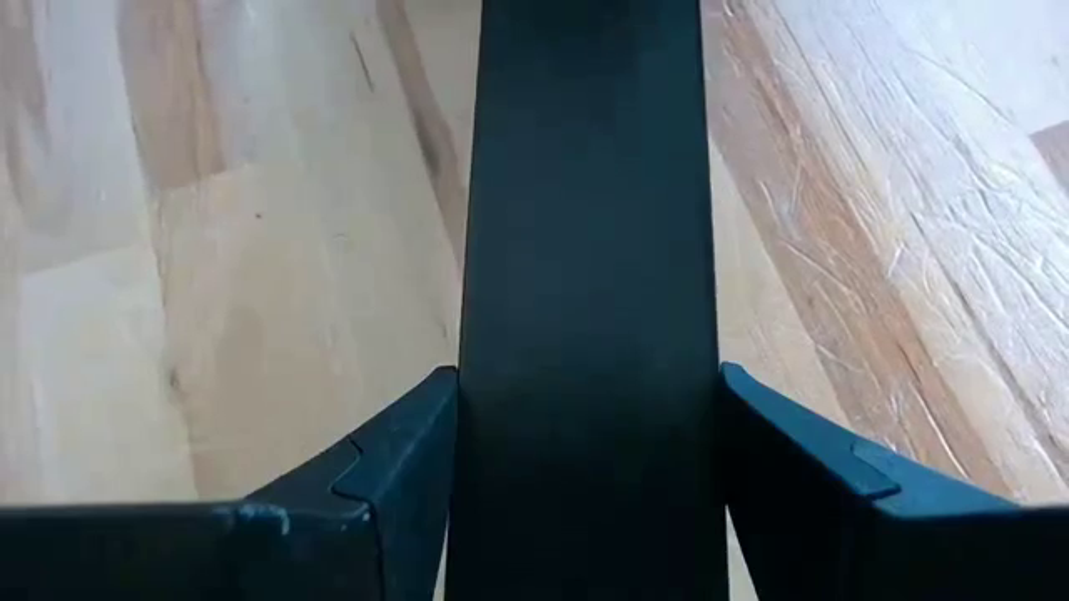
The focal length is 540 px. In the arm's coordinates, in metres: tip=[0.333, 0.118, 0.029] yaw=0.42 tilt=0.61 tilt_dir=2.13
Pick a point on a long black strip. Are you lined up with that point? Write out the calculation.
Long black strip: pixel (588, 503)
Spot straight below the gripper: (585, 393)
Error right in the picture ≈ 0.000 m
Error up in the picture ≈ -0.019 m
Picture right, in the arm's axes = (cos(yaw), sin(yaw)) = (cos(0.42), sin(0.42)) = (0.913, 0.408)
Picture up, in the arm's axes = (-sin(yaw), cos(yaw)) = (-0.408, 0.913)
Move = error right × picture right + error up × picture up = 0.000 × (0.913, 0.408) + (-0.019) × (-0.408, 0.913) = (0.008, -0.017) m
Goal = tip + move = (0.333, 0.118) + (0.008, -0.017) = (0.341, 0.101) m
Length of the move = √(0.008² + (-0.017)²) = 0.019 m
Lined up (within 0.02 m)? 0.019 < 0.02, so yes
